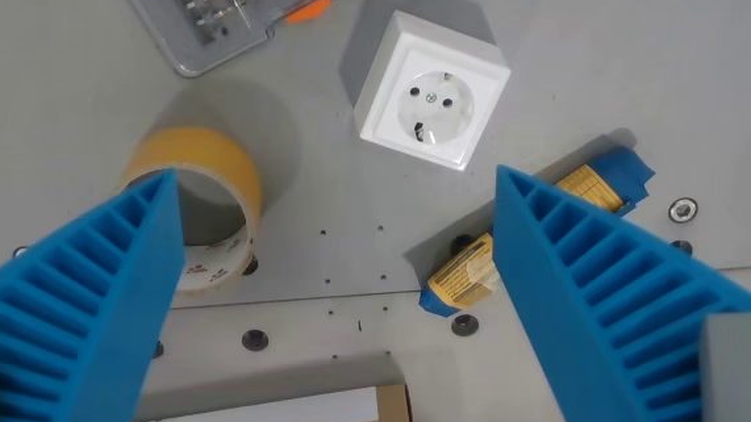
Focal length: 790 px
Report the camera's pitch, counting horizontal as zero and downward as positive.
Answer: 61 degrees
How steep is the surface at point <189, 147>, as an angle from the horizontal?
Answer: 88 degrees
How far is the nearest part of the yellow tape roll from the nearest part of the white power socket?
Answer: 6.8 cm
